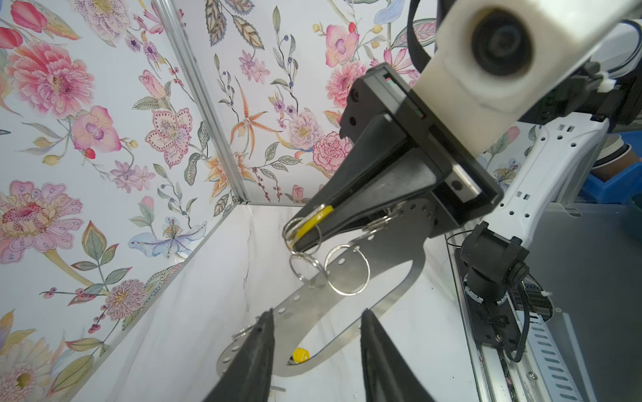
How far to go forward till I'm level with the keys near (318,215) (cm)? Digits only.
3.0
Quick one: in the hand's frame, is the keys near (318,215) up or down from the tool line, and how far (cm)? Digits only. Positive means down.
-3.2
